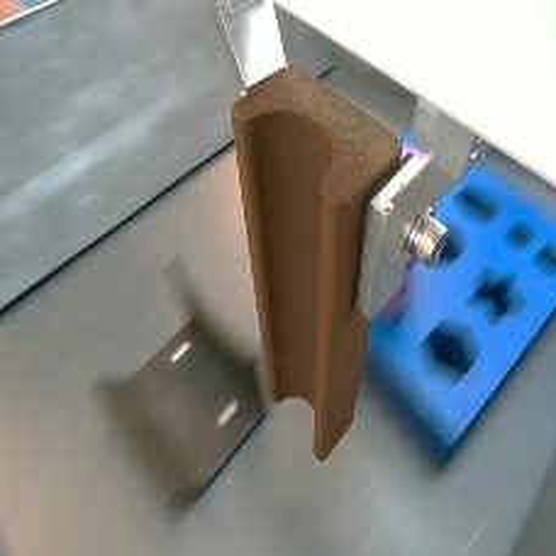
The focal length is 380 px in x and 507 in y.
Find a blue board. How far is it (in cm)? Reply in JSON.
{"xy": [506, 264], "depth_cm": 36.7}
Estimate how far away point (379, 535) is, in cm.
30.5
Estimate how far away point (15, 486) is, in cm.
33.6
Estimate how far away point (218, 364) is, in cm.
37.8
